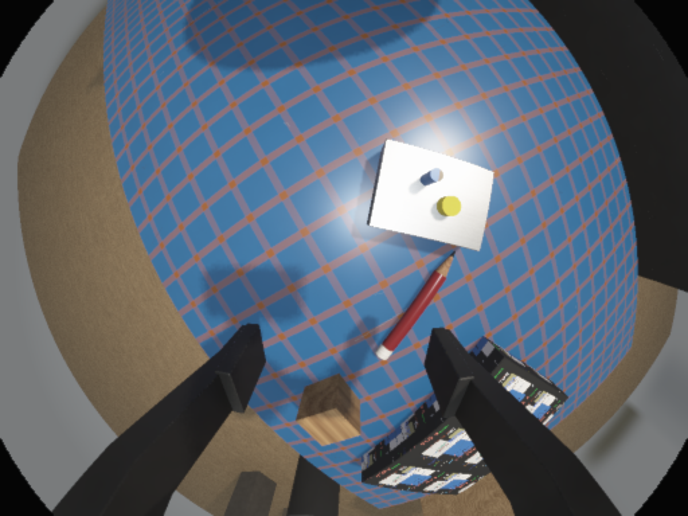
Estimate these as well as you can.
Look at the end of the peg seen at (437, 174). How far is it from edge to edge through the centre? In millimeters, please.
7 mm

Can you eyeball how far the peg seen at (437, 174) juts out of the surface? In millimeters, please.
19 mm

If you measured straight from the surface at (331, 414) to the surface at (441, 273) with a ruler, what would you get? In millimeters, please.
124 mm

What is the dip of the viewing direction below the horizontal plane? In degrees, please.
80°

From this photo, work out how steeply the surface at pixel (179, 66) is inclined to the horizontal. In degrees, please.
0°

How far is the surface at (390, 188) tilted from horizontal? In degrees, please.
0°

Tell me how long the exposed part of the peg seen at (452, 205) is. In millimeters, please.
10 mm

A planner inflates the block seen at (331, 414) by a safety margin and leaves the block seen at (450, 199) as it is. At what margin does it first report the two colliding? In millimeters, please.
120 mm

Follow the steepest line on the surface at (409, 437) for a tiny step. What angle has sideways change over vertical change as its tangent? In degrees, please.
0°

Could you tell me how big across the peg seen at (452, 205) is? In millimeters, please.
12 mm

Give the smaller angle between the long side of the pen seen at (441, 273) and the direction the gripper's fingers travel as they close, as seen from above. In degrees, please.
59°

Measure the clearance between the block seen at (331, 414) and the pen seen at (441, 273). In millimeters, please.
37 mm

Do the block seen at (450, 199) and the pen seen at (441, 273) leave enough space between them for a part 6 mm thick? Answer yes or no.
no

